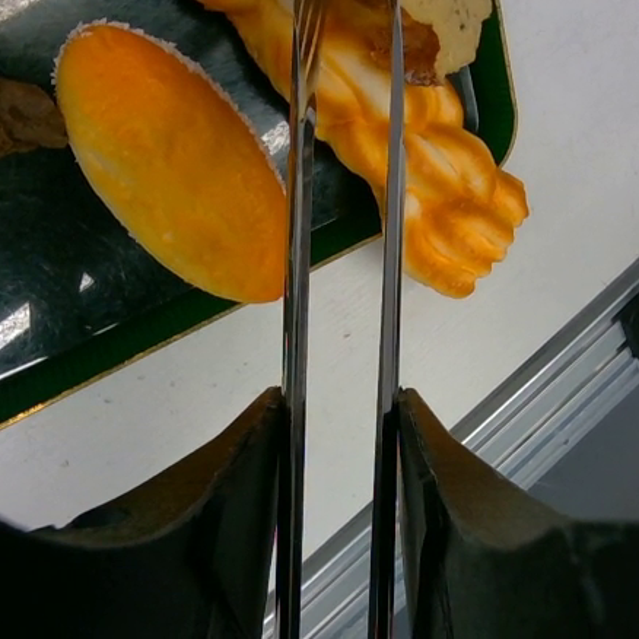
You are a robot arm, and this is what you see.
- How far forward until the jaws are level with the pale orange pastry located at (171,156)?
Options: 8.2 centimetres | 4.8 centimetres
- 8.2 centimetres
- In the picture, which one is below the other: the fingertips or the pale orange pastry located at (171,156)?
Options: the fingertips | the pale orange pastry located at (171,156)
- the fingertips
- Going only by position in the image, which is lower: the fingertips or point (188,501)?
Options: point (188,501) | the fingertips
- point (188,501)
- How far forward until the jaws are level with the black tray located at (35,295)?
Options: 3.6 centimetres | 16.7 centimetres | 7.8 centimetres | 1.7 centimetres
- 7.8 centimetres
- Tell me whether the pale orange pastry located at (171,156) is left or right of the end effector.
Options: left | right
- left
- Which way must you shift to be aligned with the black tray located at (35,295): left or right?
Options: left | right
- left
